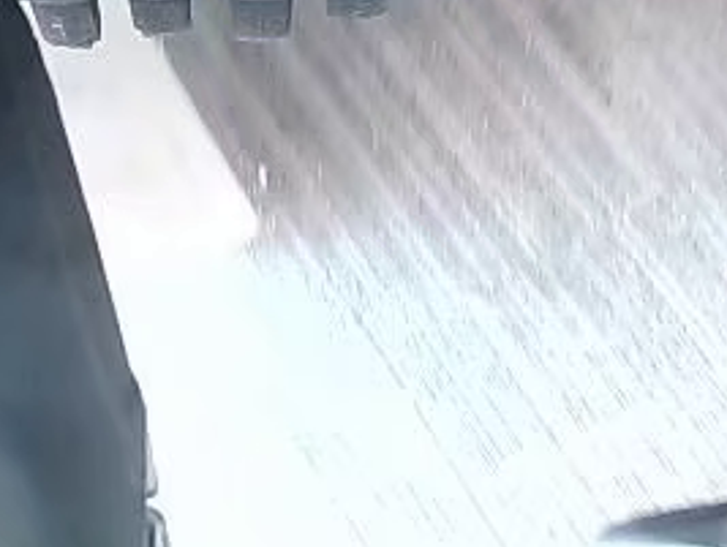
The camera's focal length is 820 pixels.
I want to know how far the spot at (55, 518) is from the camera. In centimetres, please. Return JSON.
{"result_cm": 6.4}
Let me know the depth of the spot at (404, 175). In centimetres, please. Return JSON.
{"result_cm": 67.2}
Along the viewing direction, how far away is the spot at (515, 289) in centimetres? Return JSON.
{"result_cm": 65.9}
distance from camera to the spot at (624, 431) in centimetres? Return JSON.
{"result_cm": 65.2}
